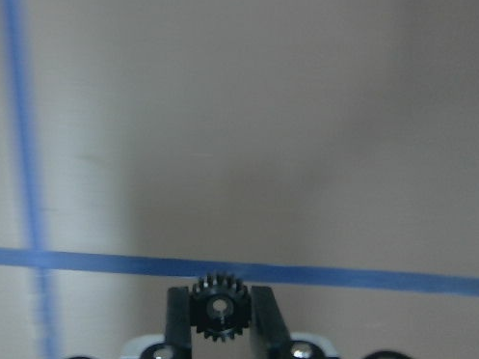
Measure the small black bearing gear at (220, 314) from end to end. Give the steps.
Physical size ≈ 2.1 cm
Edges: (220, 273), (220, 339)
Size in the image = 339 − 273 = 66 px
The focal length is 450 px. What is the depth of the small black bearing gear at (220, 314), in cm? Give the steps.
Distance from the camera = focal length × physical size / size in the image = 450 × 2.1 / 66 = 14.3 cm
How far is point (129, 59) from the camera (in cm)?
20.1
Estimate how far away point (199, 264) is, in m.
0.21
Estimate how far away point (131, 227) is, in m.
0.21
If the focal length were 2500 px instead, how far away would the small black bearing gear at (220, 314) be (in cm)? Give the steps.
Distance from the camera = focal length × physical size / size in the image = 2500 × 2.1 / 66 = 79.5 cm
